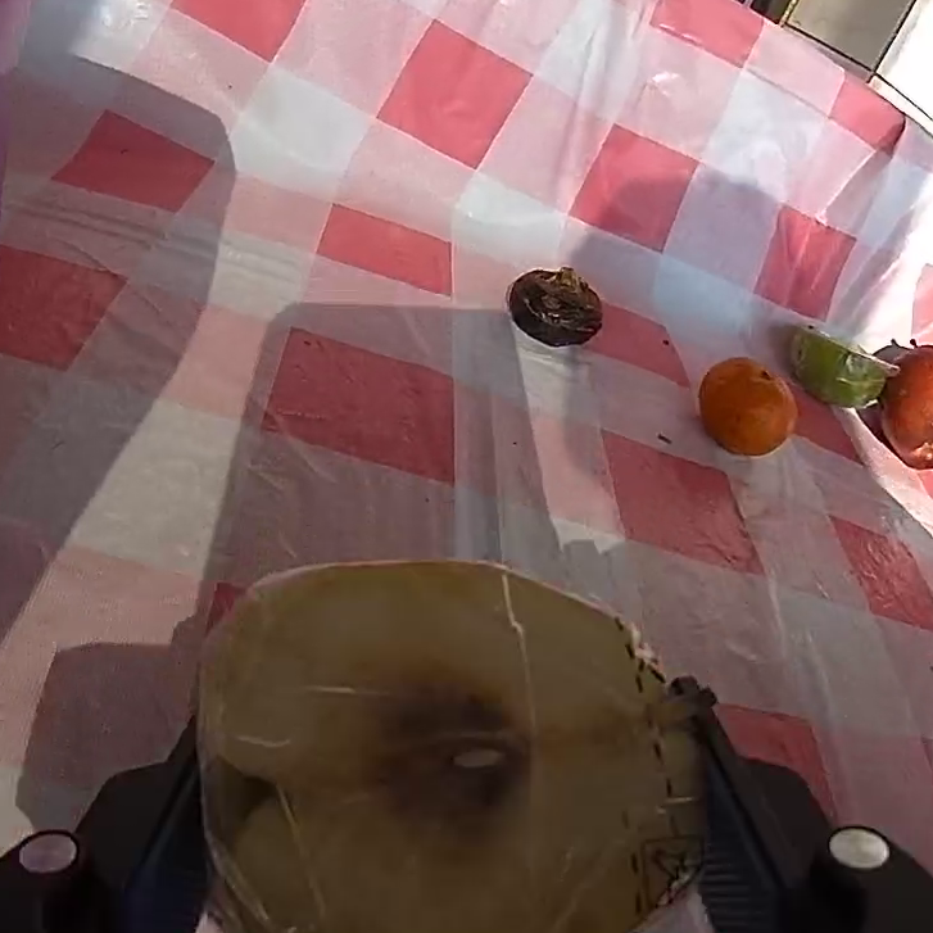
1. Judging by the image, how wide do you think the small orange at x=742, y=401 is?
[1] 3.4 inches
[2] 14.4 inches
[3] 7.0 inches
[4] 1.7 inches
[4]
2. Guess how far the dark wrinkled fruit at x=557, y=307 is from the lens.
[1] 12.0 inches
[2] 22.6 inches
[1]
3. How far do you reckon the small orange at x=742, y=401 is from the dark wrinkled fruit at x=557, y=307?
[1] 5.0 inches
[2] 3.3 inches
[2]
